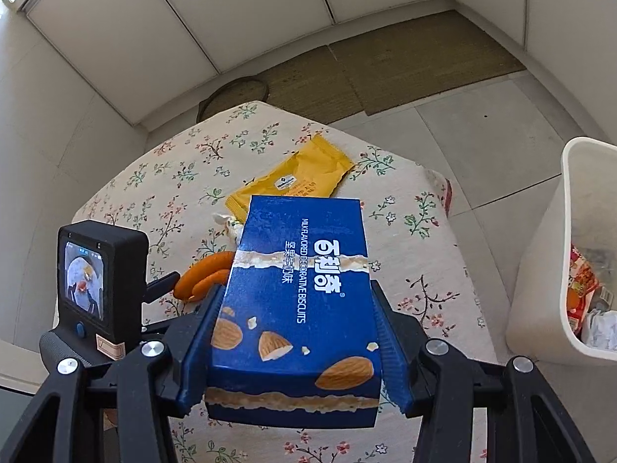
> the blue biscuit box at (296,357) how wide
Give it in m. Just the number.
0.053
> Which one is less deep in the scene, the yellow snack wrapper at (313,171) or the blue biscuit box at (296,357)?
blue biscuit box
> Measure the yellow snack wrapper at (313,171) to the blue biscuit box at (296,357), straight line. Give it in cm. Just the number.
24.8
